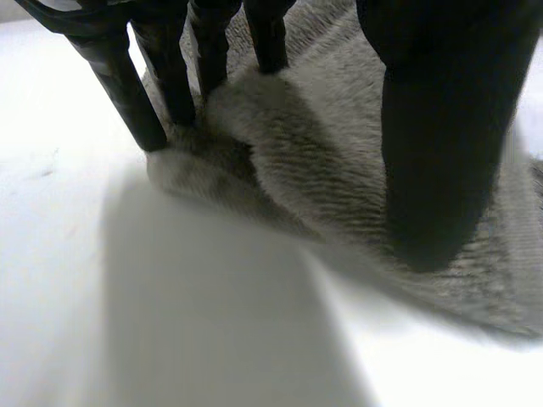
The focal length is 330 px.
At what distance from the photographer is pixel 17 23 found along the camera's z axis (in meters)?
0.537
